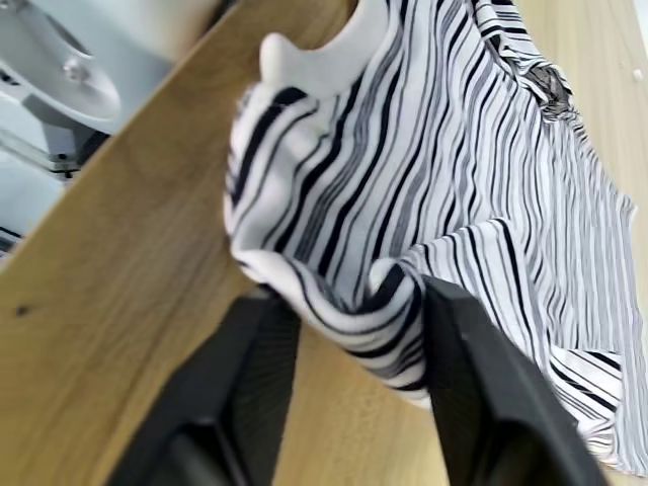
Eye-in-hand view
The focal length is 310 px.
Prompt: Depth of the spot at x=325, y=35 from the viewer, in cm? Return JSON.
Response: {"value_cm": 12.0}

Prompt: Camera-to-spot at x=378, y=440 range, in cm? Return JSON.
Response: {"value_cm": 13.4}

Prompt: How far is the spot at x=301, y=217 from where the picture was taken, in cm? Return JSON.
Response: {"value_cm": 9.8}

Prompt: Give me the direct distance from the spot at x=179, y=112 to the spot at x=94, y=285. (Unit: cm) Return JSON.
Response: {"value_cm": 5.3}

